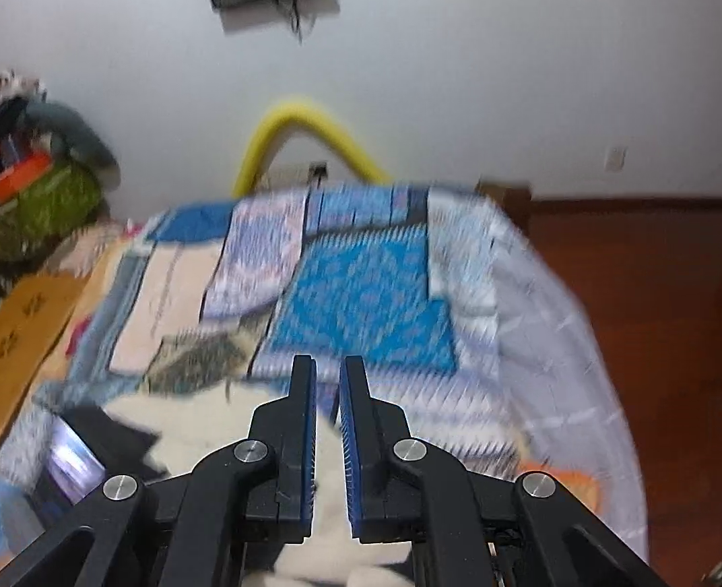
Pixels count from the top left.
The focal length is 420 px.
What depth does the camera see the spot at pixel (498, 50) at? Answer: 1.19 m
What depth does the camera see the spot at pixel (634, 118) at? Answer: 1.27 m
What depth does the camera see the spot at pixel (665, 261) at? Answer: 1.29 m
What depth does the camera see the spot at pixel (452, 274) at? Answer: 0.64 m
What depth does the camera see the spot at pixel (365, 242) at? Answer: 0.70 m
